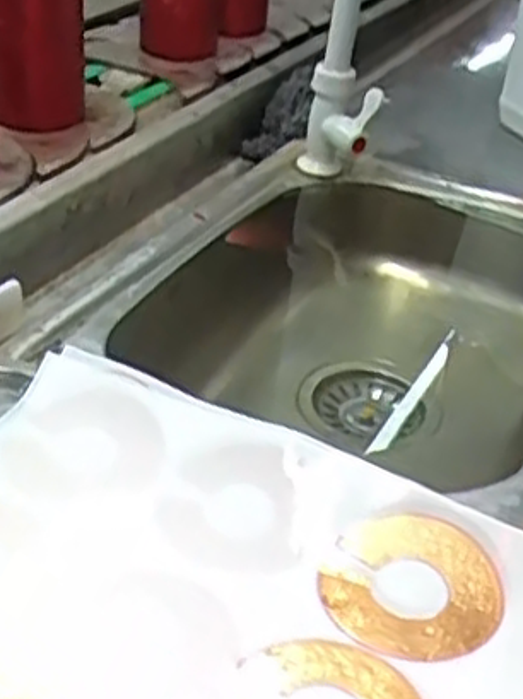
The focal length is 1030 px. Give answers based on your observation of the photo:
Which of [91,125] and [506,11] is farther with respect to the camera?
[506,11]

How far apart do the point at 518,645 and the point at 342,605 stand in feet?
0.261

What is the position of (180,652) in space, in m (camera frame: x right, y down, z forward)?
(-0.035, 0.130, 0.435)

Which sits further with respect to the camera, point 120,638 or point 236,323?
point 236,323

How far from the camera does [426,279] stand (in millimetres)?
843

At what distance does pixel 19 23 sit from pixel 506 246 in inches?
18.06

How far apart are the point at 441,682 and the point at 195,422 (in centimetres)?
19.7

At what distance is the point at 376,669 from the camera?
437 millimetres

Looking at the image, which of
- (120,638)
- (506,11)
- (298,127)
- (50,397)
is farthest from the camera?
(506,11)

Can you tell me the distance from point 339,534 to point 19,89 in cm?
54.2

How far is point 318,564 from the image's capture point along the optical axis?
487mm

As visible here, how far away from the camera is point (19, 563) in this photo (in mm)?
482

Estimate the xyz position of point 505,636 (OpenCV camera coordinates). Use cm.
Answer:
(10.8, 12.8, 45.3)

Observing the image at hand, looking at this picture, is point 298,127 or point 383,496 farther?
point 298,127

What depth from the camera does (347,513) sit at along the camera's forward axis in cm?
51.0

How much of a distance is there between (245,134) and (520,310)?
0.407m

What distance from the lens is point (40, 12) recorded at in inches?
33.65

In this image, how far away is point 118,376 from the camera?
58.5 cm

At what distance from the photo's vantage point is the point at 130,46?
1131mm

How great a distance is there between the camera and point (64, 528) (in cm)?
50.4

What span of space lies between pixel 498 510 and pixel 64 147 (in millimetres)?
496

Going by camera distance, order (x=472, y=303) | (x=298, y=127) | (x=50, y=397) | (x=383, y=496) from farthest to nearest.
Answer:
(x=298, y=127) > (x=472, y=303) > (x=50, y=397) > (x=383, y=496)

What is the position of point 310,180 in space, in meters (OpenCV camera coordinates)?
(0.044, -0.152, 0.945)
